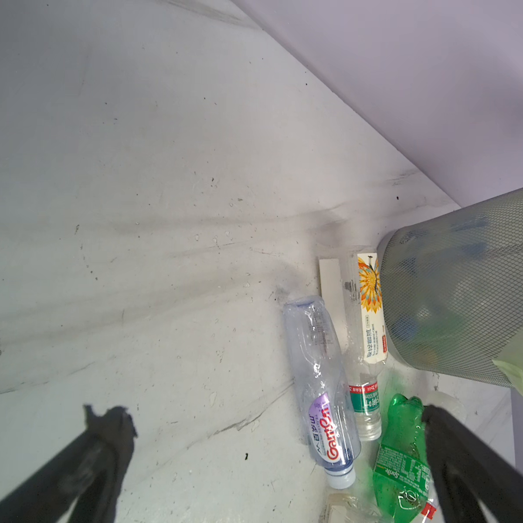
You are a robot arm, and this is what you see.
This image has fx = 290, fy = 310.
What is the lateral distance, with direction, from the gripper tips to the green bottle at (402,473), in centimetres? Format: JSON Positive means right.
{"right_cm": 14.3}
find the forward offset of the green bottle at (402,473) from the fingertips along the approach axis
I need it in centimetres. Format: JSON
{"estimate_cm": 13.8}
